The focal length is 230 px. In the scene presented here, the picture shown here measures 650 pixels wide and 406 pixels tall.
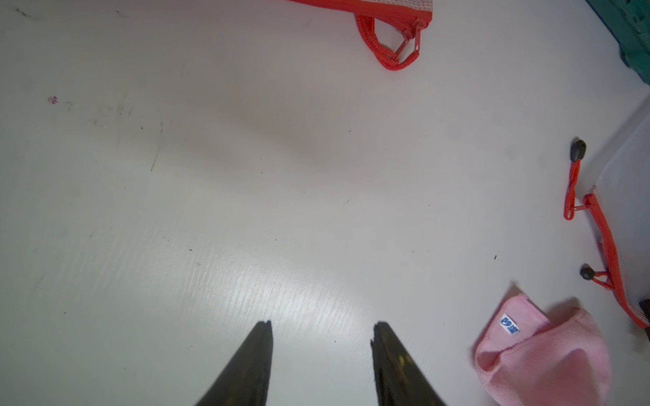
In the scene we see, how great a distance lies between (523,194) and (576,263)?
0.443 feet

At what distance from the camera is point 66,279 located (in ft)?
0.486

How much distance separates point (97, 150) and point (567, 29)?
399mm

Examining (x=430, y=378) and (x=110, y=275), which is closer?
(x=110, y=275)

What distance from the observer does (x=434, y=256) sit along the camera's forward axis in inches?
8.85

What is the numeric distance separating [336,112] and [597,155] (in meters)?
0.310

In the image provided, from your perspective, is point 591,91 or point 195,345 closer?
point 195,345

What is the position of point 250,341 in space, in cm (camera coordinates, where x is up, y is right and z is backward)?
(-4.5, -2.6, -8.0)

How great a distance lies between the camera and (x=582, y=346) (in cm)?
26.7

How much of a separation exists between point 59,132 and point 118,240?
67 millimetres

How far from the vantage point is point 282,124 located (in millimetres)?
168

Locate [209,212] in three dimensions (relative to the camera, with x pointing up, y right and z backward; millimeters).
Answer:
(-6, -82, -164)

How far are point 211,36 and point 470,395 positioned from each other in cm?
41.4

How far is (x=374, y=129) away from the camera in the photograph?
0.187 metres

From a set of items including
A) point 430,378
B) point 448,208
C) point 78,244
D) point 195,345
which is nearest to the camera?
point 78,244

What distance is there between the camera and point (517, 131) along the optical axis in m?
0.226

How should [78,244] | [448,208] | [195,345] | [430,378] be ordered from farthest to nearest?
[430,378], [448,208], [195,345], [78,244]

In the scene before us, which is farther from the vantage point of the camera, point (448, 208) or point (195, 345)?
point (448, 208)

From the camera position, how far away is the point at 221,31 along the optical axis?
148 mm

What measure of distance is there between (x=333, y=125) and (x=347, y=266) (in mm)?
111

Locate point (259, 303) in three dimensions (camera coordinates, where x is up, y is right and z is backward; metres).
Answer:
(-0.075, -0.052, -0.186)

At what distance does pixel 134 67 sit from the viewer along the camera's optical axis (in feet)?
0.457

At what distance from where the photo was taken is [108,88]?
13.8 cm
